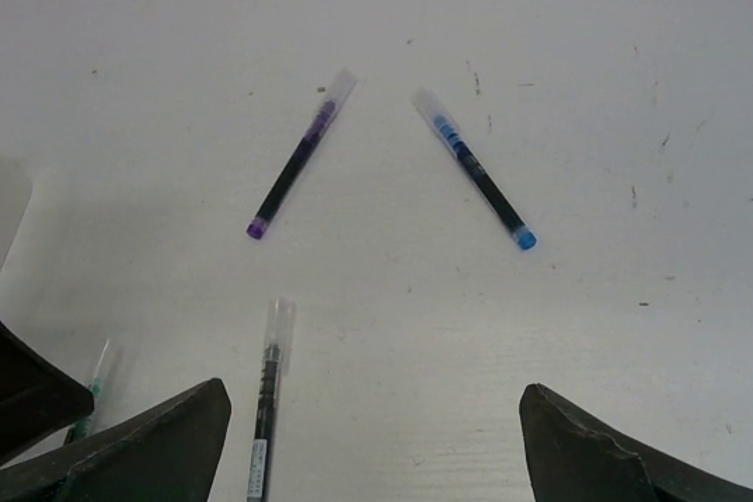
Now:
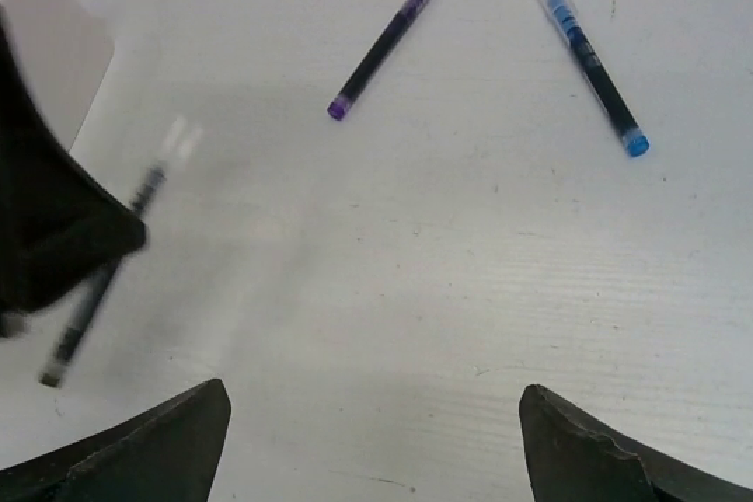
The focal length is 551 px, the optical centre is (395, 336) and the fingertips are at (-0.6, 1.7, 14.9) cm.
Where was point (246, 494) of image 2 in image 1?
out of view
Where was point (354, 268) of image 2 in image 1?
[287, 378]
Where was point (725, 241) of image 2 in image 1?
[612, 317]
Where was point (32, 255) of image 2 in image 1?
out of view
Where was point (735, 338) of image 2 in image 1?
[633, 402]
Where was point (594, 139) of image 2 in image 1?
[489, 237]
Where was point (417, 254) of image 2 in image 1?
[345, 358]
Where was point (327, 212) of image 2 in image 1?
[256, 327]
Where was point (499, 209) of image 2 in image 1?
[415, 308]
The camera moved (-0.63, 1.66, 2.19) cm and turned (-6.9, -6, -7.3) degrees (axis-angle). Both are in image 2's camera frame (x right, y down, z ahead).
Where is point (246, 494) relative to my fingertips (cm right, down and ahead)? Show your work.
In image 1: out of view, so can't triangulate
Depth: about 27.0 cm
Right of the camera = (x - centre x) * depth / focal length = (246 - 395) * 27.0 / 551 = -7.3 cm
Down from the camera = (y - centre y) * depth / focal length = (494 - 336) * 27.0 / 551 = 7.7 cm
From the fingertips = (right, down, depth) - fingertips = (-7.3, 7.7, 27.0) - (-0.6, 1.7, 14.9) = (-6.7, 6.0, 12.1) cm
Between the fingers? no
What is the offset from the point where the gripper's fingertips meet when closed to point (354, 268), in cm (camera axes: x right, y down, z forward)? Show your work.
In image 1: (287, 378)
Lens distortion: small
Corrected for the turn = (287, 378) rotated by (6.9, 6, 7.3) degrees = (346, 301)
Disparity in y = 301 - 268 = 33 px
Pixels from centre = 301 - 336 = -35 px
Depth = (focal length * move down - pixels from centre * move ahead) / disparity = (551 * 1.66 - (-35) * 2.19) / 33 = (914.66 - (-76.65)) / 33 = 991.31 / 33 = 30.0 cm
Right of the camera = (x - centre x) * depth / focal length = (354 - 395) * 30.0 / 551 = -2.2 cm
Down from the camera = (y - centre y) * depth / focal length = (268 - 336) * 30.0 / 551 = -3.7 cm
From the fingertips = (right, down, depth) - fingertips = (-2.2, -3.7, 30.0) - (-0.6, 1.7, 14.9) = (-1.6, -5.4, 15.1) cm
Between the fingers? no
